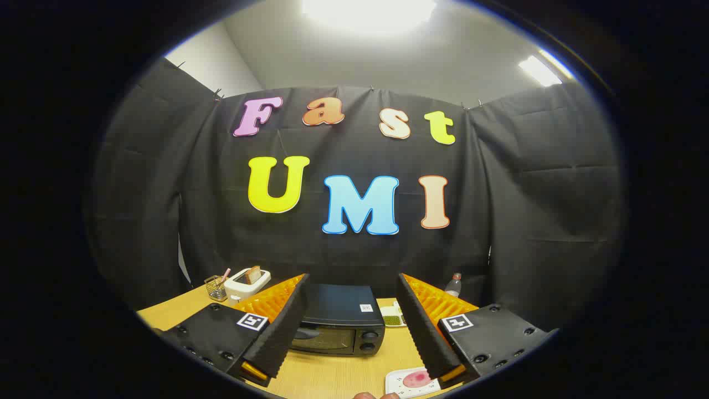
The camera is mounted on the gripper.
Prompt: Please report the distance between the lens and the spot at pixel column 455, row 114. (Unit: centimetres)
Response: 98.5 centimetres.

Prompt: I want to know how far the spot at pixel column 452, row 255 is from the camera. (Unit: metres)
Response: 0.808 metres.

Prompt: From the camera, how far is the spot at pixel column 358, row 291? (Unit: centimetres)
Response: 46.4 centimetres.

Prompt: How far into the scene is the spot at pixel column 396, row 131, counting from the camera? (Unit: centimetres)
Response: 89.5 centimetres.

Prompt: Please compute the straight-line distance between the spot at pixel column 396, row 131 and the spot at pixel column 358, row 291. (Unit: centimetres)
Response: 88.4 centimetres.

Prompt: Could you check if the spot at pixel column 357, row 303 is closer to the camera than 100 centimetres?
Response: Yes.

